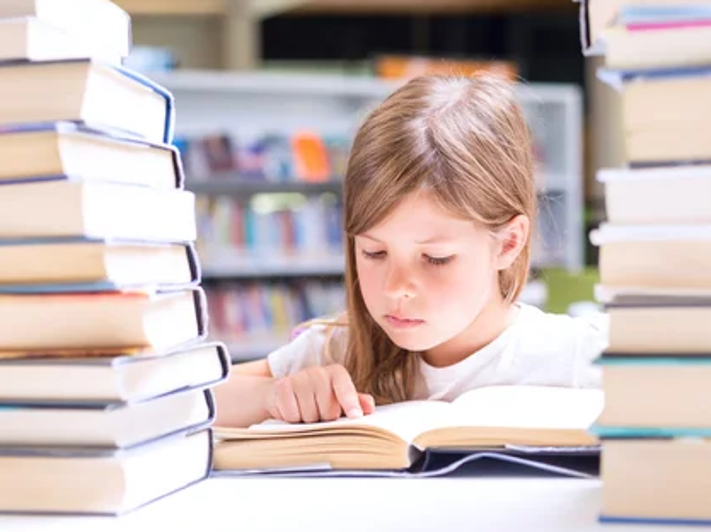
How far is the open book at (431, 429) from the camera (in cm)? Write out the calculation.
Endpoints: (214, 451), (600, 412)
Physical size ≈ 29.5 cm
Apparent size = sqrt((600 - 214)^2 + (451 - 412)^2) = 388 px
Focal length ≈ 1150 px
Depth = focal length * physical size / apparent size = 1150 * 29.5 / 388 = 87.4 cm
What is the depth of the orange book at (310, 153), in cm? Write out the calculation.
Endpoints: (310, 131), (310, 182)
Physical size ≈ 21.7 cm
Apparent size = 182 - 131 = 51 px
Depth = focal length * physical size / apparent size = 1150 * 21.7 / 51 = 489.3 cm
